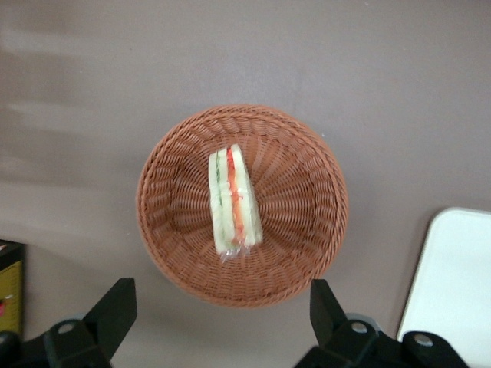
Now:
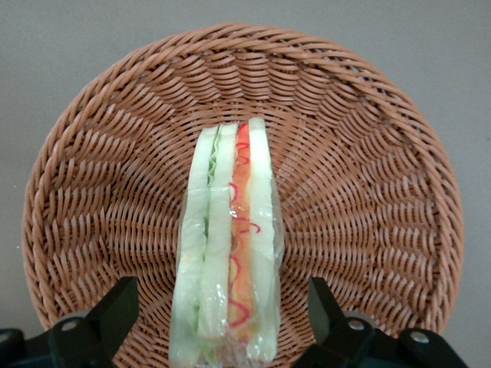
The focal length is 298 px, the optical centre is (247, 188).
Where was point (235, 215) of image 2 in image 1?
[231, 194]
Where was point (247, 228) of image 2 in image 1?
[237, 198]
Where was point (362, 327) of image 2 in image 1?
on the gripper
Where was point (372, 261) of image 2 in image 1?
[314, 203]
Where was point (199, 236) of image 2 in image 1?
[218, 205]
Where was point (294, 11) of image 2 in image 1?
[244, 80]
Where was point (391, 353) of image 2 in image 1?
on the gripper
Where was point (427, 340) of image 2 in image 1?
on the gripper
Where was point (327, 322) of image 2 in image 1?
on the gripper
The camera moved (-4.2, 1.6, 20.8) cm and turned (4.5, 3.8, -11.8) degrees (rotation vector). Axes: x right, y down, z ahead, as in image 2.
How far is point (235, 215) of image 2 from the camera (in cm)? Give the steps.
Same point in image 1: (231, 194)
Lens distortion: small
Without the rotation = (231, 194) rotated by (-4.5, -3.8, 11.8) degrees = (208, 212)
Shift in x = 208 - 235 = -27 px
Pixels from centre = 208 - 247 = -39 px
Depth = (focal length * move right - pixels from centre * move ahead) / shift = (298 * (-4.2) - (-39) * 20.8) / (-27) = (-1251.6 - (-811.2)) / (-27) = -440.4 / (-27) = 16.3 cm
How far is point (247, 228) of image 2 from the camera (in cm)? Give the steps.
Same point in image 1: (237, 198)
Lens distortion: small
Without the rotation = (237, 198) rotated by (-4.5, -3.8, 11.8) degrees = (213, 217)
Shift in x = 213 - 247 = -34 px
Pixels from centre = 213 - 247 = -34 px
Depth = (focal length * move right - pixels from centre * move ahead) / shift = (298 * (-4.2) - (-34) * 20.8) / (-34) = (-1251.6 - (-707.2)) / (-34) = -544.4 / (-34) = 16.0 cm
